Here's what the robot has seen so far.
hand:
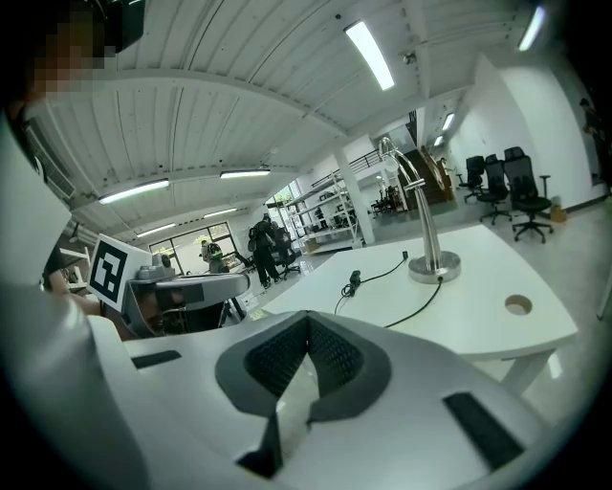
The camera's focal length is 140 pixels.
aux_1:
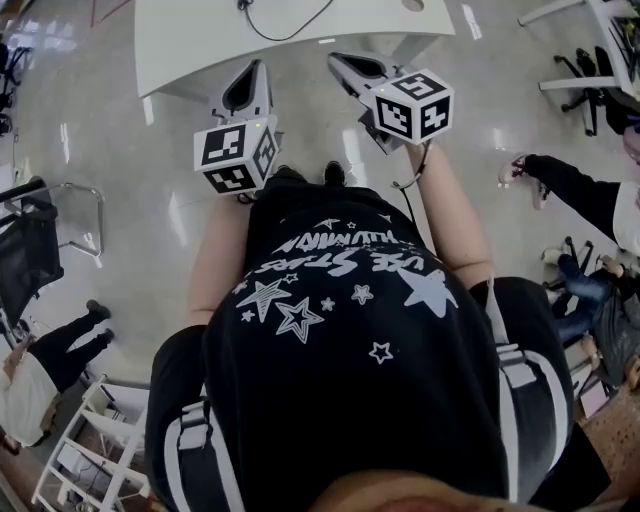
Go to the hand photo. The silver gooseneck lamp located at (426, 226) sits 32 cm from the camera.
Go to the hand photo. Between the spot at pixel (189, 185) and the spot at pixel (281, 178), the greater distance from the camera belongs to the spot at pixel (281, 178).
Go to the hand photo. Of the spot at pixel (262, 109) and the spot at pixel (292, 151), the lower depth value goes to the spot at pixel (262, 109).
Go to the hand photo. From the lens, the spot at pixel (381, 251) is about 65 cm away.
